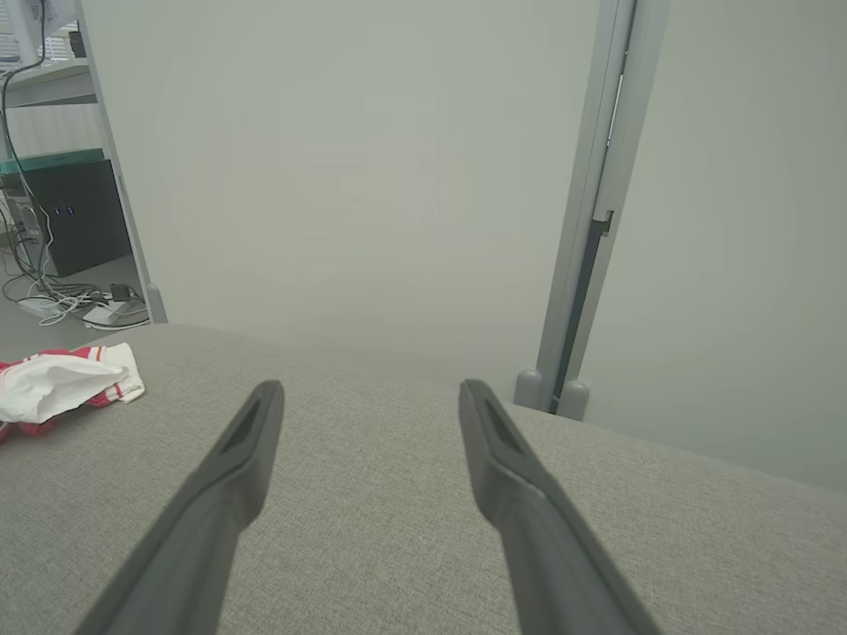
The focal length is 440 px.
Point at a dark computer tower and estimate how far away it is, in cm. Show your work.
Location: (75, 186)
Edges: (54, 166), (80, 271)
Size in pixels = √((80 − 54)² + (271 − 166)²) = 108 px
Real size ≈ 47.3 cm
Depth = focal length × real size / size in pixels = 440 × 47.3 / 108 = 192.7 cm
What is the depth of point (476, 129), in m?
0.605
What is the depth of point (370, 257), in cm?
78.2
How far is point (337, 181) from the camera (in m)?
0.751
